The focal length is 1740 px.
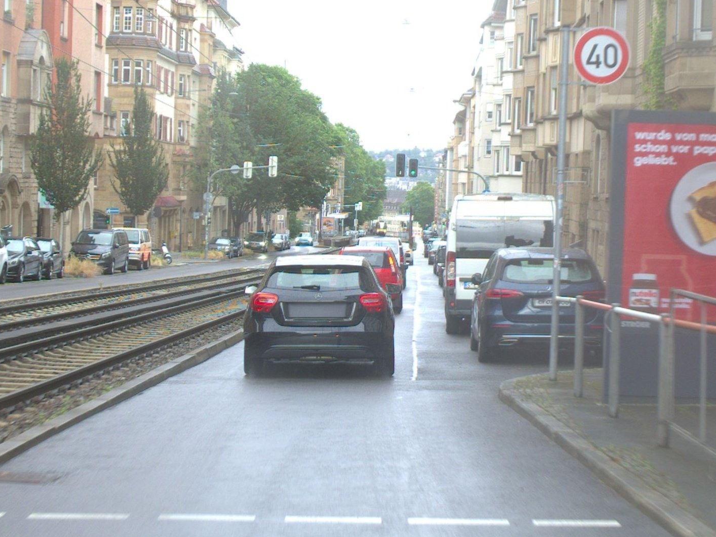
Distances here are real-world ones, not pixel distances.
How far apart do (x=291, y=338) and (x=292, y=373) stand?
1.88ft

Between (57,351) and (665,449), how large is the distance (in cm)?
1276

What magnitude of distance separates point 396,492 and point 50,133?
59.9m

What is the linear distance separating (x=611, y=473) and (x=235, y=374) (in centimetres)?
921

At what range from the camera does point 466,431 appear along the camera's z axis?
539 inches

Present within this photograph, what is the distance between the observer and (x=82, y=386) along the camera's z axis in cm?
1819

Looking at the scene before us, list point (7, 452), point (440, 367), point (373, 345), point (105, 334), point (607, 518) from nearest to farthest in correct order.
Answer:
point (607, 518) < point (7, 452) < point (373, 345) < point (440, 367) < point (105, 334)

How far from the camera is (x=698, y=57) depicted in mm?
33455

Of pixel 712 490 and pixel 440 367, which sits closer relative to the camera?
pixel 712 490

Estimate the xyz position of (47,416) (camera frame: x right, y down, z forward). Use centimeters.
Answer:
(-260, 123, 1457)

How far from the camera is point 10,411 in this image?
50.7 feet

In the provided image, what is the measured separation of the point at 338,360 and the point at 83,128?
165 feet

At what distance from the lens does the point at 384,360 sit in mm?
20055

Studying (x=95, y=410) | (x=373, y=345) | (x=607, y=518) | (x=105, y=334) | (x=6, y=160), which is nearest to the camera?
(x=607, y=518)

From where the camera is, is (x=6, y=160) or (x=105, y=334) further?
(x=6, y=160)

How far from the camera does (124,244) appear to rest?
73215 mm

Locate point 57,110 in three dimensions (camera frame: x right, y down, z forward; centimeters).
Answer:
(-1173, -614, 6782)

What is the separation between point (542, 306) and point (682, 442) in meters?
10.8

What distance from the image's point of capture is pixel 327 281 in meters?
19.5

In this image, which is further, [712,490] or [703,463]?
[703,463]

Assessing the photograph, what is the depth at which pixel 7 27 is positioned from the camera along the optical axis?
70.4m

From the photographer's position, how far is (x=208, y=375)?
766 inches

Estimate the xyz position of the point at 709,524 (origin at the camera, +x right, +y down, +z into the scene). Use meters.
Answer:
(1.80, 1.30, 8.98)
